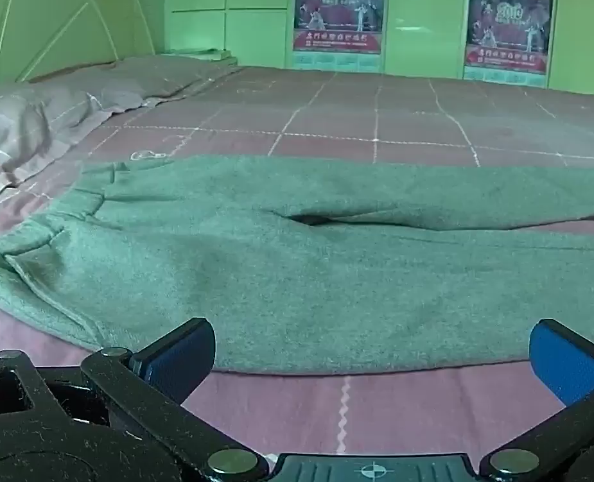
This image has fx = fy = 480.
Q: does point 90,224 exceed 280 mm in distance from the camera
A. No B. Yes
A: B. Yes
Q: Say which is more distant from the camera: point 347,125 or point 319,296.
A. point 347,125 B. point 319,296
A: A. point 347,125
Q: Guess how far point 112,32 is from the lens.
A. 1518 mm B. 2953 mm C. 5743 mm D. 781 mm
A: A. 1518 mm
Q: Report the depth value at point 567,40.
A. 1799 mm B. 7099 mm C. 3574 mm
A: A. 1799 mm
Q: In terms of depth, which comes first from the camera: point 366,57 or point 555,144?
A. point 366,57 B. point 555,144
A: B. point 555,144
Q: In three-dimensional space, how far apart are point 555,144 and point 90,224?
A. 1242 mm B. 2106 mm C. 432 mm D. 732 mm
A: D. 732 mm
